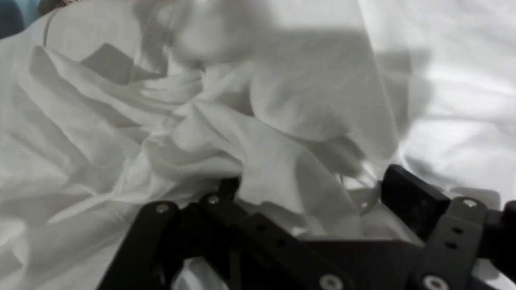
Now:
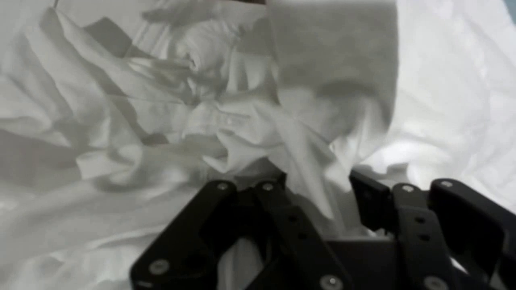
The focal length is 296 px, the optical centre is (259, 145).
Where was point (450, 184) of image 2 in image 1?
moved
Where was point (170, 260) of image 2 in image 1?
on the gripper
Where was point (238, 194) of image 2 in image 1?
on the gripper
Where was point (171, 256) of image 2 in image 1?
on the gripper
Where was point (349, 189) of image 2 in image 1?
moved
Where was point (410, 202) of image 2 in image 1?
on the gripper
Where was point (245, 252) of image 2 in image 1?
on the gripper
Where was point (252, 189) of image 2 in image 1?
on the gripper
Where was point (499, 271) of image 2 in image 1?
on the gripper
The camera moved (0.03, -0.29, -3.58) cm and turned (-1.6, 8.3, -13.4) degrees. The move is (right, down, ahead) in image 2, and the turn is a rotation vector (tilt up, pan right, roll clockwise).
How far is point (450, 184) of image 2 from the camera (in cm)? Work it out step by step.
Match in image 1: it moved, so can't triangulate
Estimated depth ≈ 11.6 cm
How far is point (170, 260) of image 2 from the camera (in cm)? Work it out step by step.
Match in image 1: it moves with the camera, so can't triangulate
Estimated depth ≈ 8.5 cm
